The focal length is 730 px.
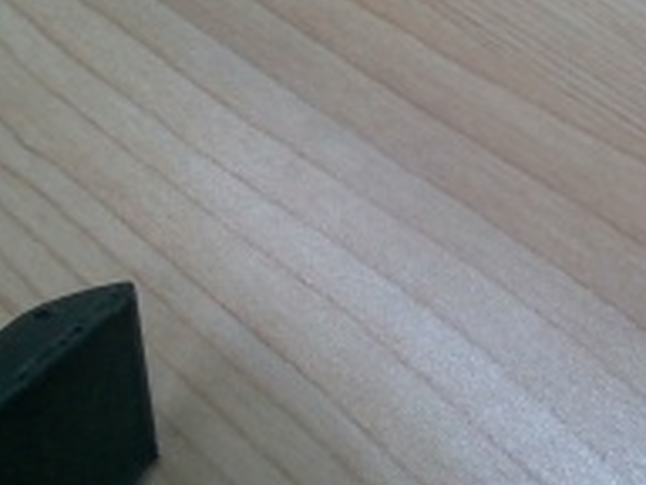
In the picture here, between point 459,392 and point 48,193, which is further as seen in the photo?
point 48,193

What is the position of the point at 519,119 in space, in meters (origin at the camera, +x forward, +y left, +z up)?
(0.118, -0.033, 0.020)

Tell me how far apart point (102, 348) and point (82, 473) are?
0.041ft

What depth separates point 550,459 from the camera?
0.307ft

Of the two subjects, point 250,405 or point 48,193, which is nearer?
point 250,405

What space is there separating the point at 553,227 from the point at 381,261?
0.088ft

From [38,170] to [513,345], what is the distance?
0.081 metres

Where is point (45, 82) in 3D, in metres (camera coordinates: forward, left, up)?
(0.135, 0.047, 0.027)

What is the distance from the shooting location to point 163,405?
4.16 inches

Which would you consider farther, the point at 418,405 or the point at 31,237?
the point at 31,237

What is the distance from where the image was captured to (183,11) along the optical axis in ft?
0.455

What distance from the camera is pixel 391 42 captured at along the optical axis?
0.129m

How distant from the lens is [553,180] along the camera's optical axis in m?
0.112

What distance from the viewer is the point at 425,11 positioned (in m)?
0.132

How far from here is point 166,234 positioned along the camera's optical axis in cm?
11.8

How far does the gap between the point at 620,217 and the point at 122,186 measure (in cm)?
7.9

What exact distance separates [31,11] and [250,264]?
0.068 metres

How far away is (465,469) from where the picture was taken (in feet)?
0.311

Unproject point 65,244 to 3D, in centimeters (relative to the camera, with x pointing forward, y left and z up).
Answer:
(11.9, 3.9, 0.0)

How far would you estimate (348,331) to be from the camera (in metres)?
0.106
